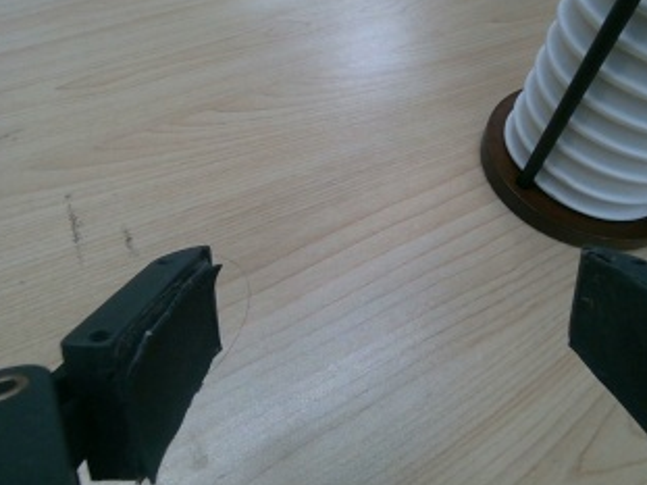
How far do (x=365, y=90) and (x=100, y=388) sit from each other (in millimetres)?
233

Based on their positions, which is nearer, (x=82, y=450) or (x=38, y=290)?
(x=82, y=450)

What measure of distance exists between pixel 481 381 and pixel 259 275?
0.102 m

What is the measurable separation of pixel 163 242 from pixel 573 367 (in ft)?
0.600

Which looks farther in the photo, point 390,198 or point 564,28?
point 390,198

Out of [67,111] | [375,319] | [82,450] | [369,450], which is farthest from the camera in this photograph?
[67,111]

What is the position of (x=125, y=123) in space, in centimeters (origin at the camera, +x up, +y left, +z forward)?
(6.4, 10.6, 24.7)

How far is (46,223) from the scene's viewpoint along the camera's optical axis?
0.213 metres

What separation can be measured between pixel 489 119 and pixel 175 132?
16.7cm

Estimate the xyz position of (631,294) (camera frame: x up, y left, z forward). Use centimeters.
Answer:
(-0.9, -5.5, 7.8)

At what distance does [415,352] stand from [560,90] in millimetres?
122

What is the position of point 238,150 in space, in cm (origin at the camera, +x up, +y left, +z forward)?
(4.7, 4.4, 23.7)

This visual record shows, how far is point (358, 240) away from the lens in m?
0.209

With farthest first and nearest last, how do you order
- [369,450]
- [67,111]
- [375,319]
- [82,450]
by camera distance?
1. [67,111]
2. [375,319]
3. [369,450]
4. [82,450]

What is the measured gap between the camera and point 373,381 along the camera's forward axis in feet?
0.572

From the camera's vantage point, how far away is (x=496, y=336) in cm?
18.4

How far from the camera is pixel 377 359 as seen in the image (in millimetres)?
179

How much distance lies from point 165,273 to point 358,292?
120 millimetres

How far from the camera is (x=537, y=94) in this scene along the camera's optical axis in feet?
0.636

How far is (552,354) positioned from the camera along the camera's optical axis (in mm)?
179

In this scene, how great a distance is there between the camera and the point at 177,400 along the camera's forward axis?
0.082 m

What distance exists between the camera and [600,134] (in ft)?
0.563

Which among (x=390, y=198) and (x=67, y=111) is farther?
(x=67, y=111)
